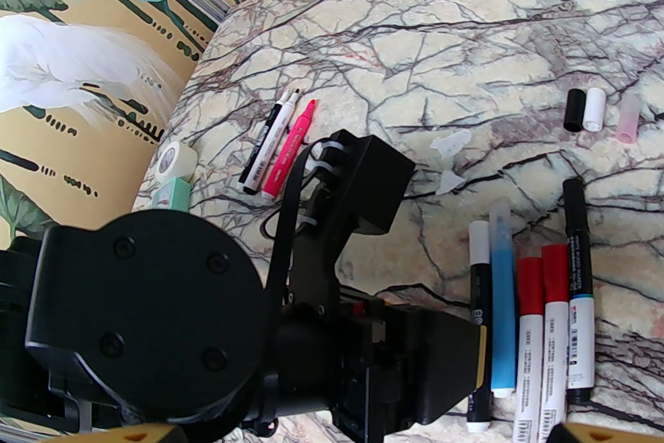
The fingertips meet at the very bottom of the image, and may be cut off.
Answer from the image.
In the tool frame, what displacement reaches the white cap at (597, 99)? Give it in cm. right: 16.3 centimeters, up: 3.2 centimeters, forward: 22.4 centimeters
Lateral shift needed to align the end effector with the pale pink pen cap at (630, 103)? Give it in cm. right: 18.7 centimeters
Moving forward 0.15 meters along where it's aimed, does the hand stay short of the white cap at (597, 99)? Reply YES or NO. YES
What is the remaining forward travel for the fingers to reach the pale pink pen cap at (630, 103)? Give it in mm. approximately 210 millimeters
